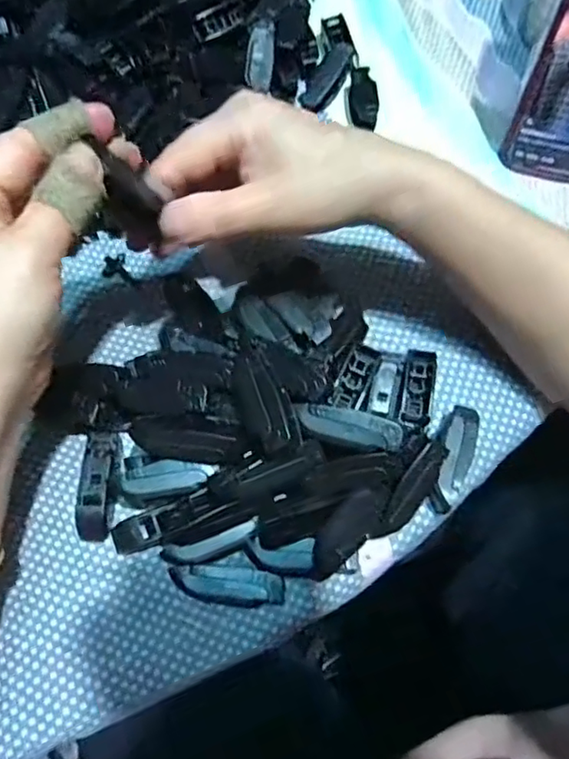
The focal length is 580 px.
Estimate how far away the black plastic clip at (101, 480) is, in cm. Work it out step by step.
Edge pixels: (105, 431), (90, 543)
True size ≈ 5.8 cm
Size in the image = √((105 - 90)² + (543 - 431)²) = 113 px
Distance = focal length · true size / size in the image = 580 · 5.8 / 113 = 29.8 cm
